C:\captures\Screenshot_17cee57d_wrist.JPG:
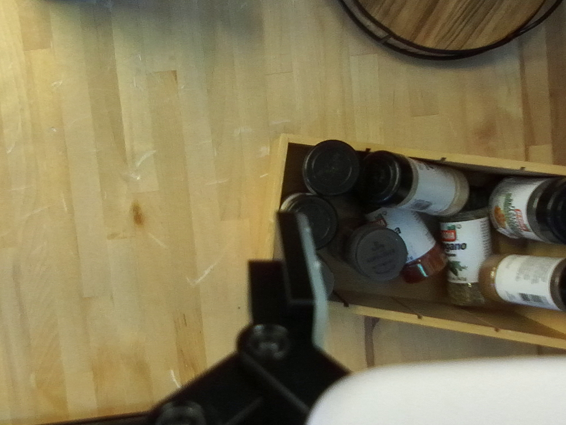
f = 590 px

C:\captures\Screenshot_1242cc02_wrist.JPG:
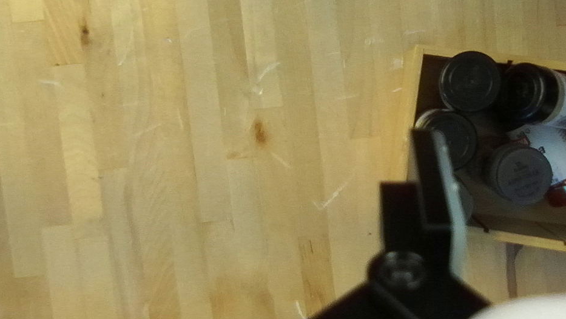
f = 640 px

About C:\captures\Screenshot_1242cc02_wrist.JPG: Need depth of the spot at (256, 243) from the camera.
roughly 59.1 cm
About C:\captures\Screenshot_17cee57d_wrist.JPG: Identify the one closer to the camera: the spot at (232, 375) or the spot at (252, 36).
the spot at (232, 375)
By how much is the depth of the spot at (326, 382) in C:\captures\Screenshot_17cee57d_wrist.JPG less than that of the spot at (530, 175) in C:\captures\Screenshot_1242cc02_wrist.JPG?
34.1 cm
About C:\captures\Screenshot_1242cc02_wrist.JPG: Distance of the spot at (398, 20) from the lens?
roughly 56.0 cm
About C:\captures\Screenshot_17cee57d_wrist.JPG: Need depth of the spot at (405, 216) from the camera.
roughly 53.2 cm
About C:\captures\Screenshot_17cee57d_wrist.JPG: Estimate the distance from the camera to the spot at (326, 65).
roughly 58.1 cm
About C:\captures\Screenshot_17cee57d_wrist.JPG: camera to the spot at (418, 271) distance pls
roughly 56.2 cm
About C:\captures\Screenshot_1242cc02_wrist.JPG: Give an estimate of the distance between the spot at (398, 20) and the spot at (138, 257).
roughly 31.8 cm
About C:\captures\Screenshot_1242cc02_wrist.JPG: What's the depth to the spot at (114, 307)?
roughly 60.6 cm
